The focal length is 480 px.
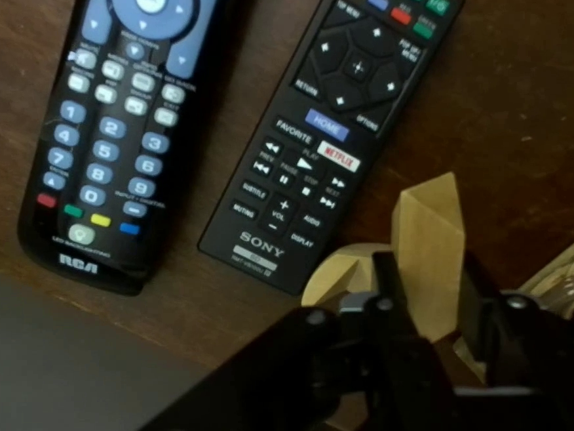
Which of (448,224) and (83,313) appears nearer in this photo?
(448,224)

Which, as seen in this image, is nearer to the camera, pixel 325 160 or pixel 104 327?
pixel 325 160

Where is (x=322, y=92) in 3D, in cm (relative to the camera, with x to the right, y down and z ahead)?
(1.3, -4.5, 17.4)

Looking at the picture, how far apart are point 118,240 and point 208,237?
32mm

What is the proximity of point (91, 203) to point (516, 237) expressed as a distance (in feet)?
0.558

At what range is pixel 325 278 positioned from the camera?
0.189m

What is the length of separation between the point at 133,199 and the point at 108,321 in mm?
70

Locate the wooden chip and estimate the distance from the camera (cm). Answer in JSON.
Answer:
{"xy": [430, 239], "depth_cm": 15.4}

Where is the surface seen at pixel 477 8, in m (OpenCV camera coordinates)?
(0.073, -0.079, 0.178)

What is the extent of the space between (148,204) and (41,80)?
0.065 metres

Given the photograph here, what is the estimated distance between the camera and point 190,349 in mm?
221

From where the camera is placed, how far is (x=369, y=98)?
172mm

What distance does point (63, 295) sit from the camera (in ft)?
0.711

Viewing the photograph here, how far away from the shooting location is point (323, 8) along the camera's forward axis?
0.543 ft

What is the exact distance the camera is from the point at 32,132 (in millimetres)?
199

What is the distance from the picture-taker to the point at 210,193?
0.202 m

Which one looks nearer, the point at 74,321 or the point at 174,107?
the point at 174,107

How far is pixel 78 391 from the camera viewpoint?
0.755ft
